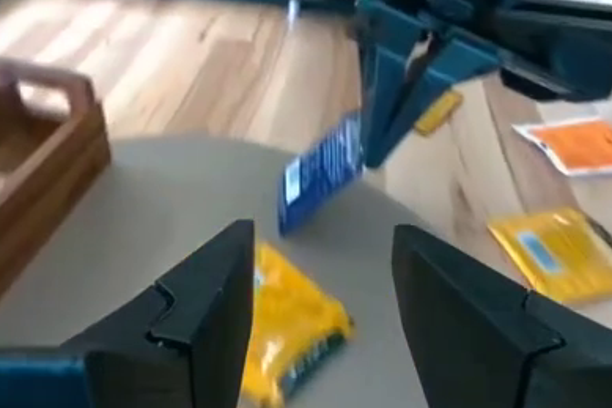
Holding the gripper in place, does the yellow sachet at (x=288, y=323) have to shift left to align with it horizontally?
A) Yes
B) No
=> B)
Considering only the image's vertical axis, to reach the dark purple sachet at (x=321, y=175), which way does the yellow sachet at (x=288, y=323) need to move?
A) up
B) down
=> A)
